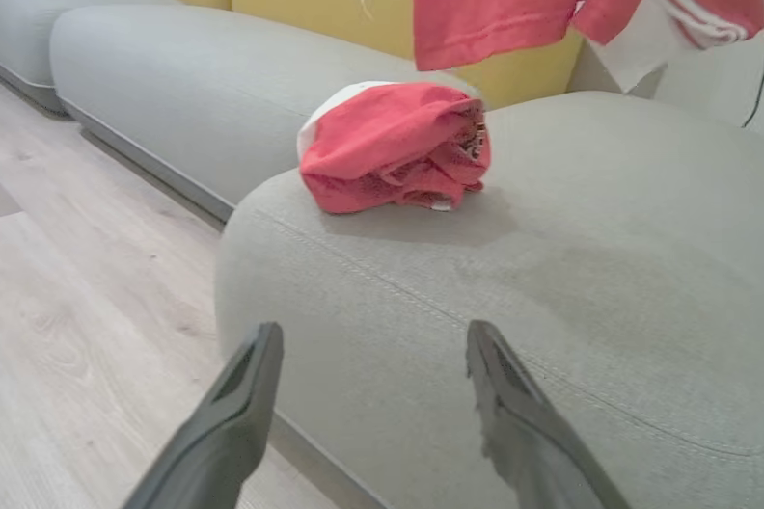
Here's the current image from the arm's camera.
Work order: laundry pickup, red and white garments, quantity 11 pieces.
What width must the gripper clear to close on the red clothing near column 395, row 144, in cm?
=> Approximately 10.9 centimeters.
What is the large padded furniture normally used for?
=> It is normally used for sitting or lounging on.
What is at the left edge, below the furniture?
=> A pale wood-look floor.
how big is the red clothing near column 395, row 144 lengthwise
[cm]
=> close to 17.8 centimeters
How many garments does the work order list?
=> The work order lists 11 pieces.
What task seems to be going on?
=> A gripper seems to be picking up or tidying clothes on a sofa.
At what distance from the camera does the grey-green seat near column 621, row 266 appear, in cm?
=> I'd estimate 40.7 centimeters.
